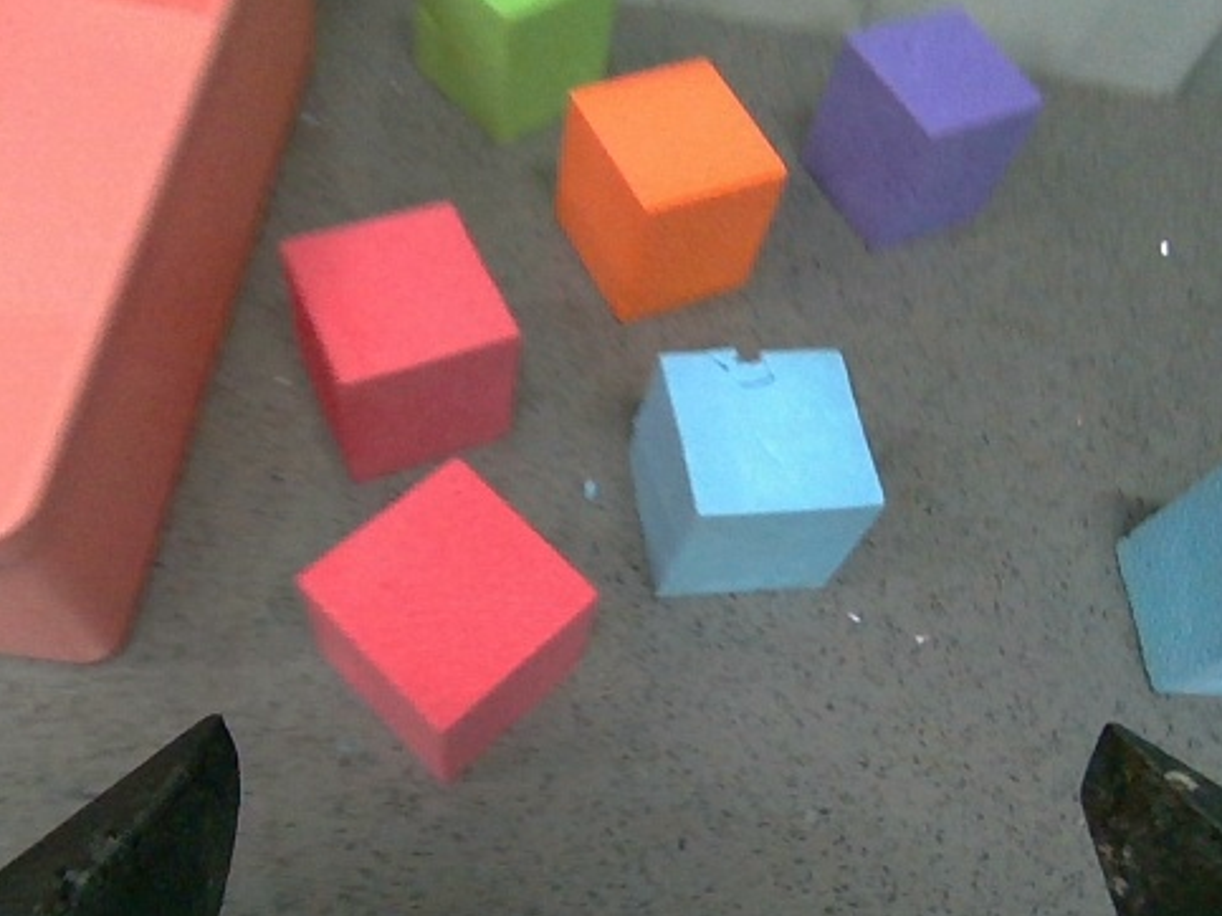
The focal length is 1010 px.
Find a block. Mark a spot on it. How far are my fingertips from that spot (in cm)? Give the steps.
Where the fingertips would meet: at (660, 760), depth ~ 10.2 cm
Block: at (669, 168), depth ~ 35.5 cm
Ahead = object depth - fingertip depth = 35.5 - 10.2 = 25.3 cm
Right of the fingertips ~ 2.9 cm
Down from the fingertips ~ -16.2 cm
Total distance = sqrt(ahead**2 + right**2 + down**2) = sqrt(25.3**2 + 2.9**2 + (-16.2)**2) = 30.2 cm
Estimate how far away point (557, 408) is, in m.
0.376
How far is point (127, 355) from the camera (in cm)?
27.5
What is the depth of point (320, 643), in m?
0.313
